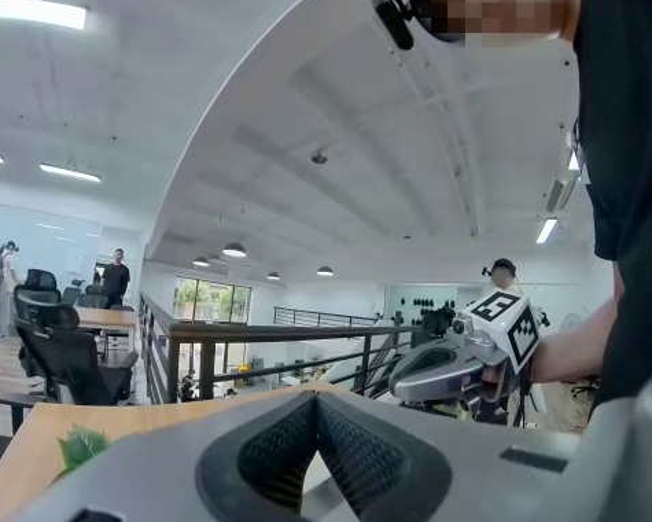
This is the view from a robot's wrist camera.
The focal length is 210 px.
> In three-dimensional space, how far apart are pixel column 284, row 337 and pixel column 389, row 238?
roughly 5.98 m
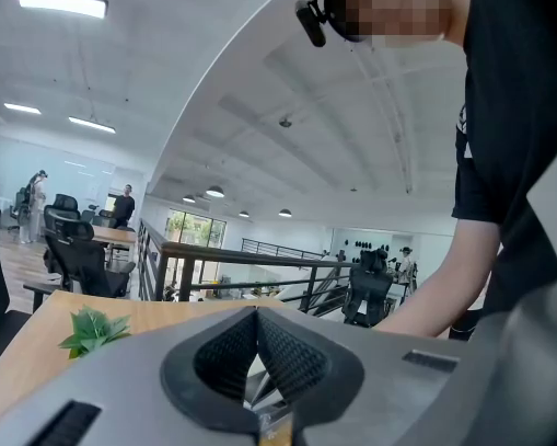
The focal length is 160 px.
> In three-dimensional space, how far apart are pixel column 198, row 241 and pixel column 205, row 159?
roughly 3.02 m
